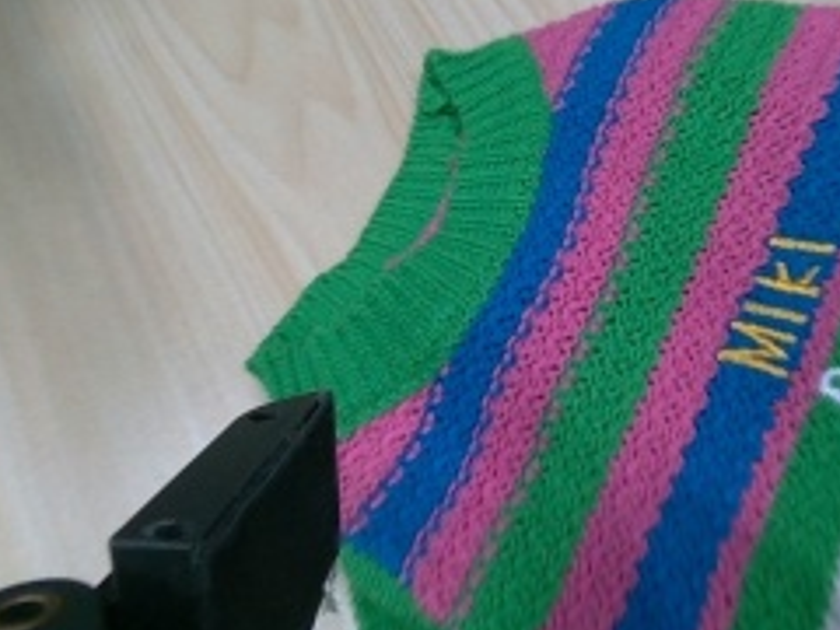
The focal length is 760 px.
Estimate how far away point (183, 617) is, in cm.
6.2
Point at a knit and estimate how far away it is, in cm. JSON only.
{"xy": [607, 337], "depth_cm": 16.1}
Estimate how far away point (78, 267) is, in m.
0.203
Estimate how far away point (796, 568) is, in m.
0.139
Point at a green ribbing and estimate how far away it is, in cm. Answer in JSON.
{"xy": [593, 411], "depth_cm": 15.8}
